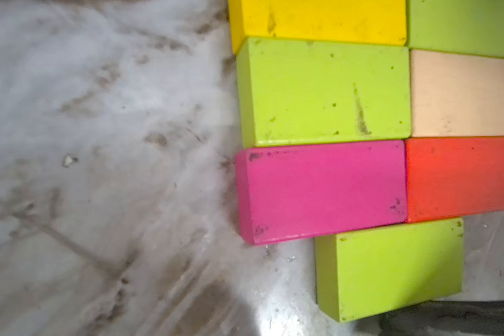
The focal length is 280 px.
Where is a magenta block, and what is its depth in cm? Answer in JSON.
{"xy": [321, 191], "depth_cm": 9.1}
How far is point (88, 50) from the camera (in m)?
0.081
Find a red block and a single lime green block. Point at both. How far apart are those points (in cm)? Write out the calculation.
Red block: at (459, 178), depth ≈ 11.0 cm
Single lime green block: at (389, 268), depth ≈ 10.2 cm
Offset across the image ≈ 4.5 cm
Depth offset = 11.0 − 10.2 = 0.8 cm
Distance = √(offset across the image² + depth offset²) = √(4.5² + 0.8²) = 4.6 cm
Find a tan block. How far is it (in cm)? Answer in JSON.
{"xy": [464, 94], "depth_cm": 10.8}
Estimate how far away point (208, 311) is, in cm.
9.7
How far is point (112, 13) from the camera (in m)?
0.082
